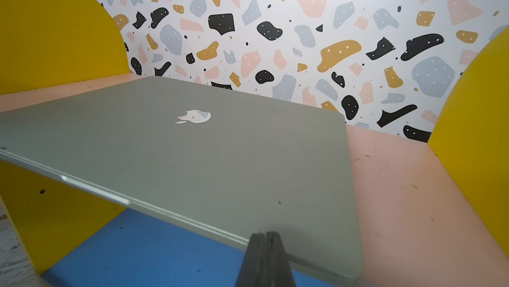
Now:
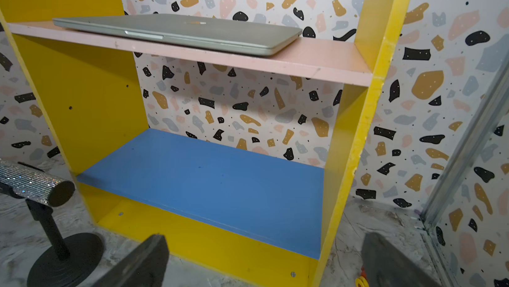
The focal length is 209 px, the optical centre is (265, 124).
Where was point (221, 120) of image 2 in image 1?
hidden
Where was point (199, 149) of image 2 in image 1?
hidden
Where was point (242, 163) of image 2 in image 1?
hidden
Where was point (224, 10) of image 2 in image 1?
[246, 67]
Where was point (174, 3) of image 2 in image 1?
[190, 54]
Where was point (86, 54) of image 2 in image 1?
hidden
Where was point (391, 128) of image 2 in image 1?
hidden
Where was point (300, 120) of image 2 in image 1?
hidden
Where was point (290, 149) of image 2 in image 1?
hidden
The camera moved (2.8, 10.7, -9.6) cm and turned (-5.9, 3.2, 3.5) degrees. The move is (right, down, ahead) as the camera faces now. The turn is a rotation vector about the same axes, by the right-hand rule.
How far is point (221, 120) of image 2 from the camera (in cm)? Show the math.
Same point in image 1: hidden, so can't triangulate
Depth ~ 64.9 cm
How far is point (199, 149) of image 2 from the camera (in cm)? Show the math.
Same point in image 1: hidden, so can't triangulate
Depth ~ 52.4 cm
